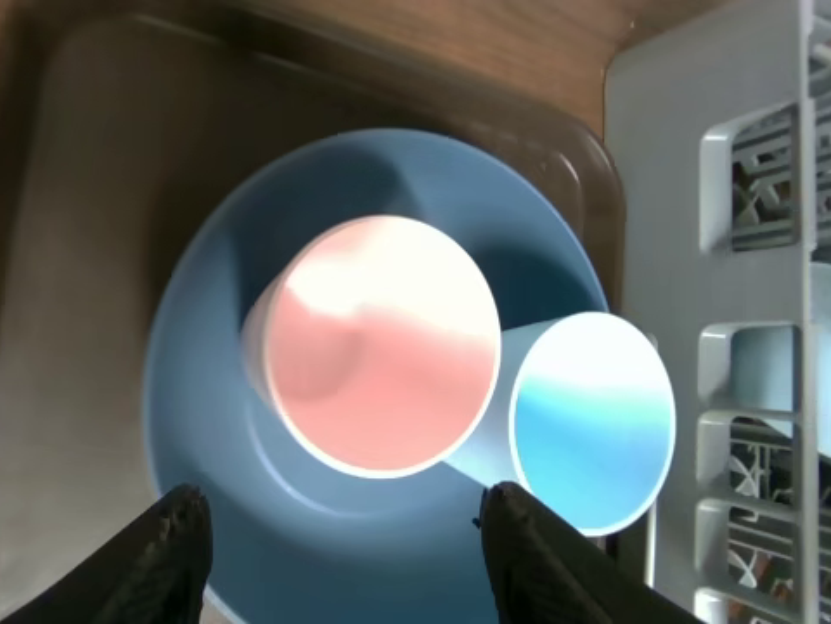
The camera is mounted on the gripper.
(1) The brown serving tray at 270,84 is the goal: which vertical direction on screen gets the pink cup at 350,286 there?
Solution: up
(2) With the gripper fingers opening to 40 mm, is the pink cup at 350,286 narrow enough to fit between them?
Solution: nope
